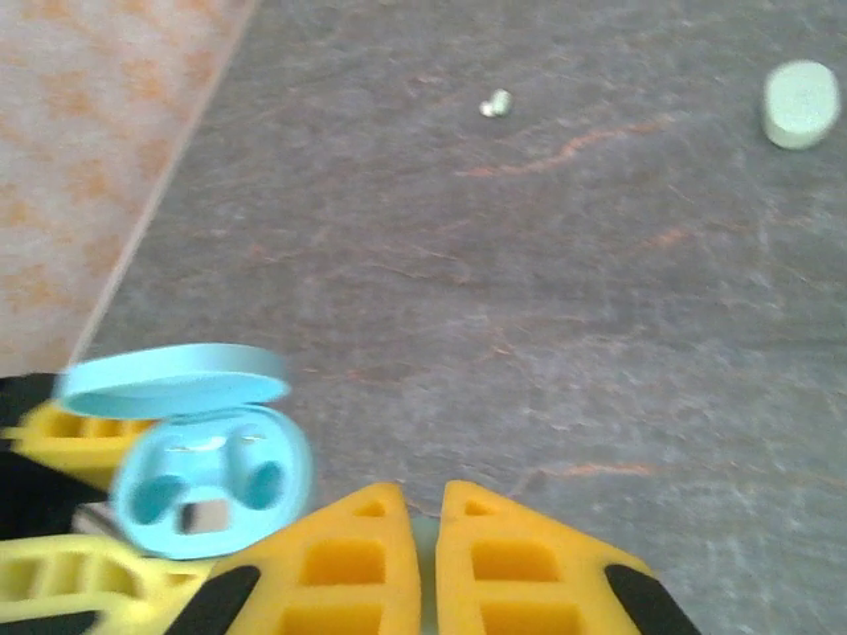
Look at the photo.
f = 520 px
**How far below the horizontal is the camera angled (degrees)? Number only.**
62

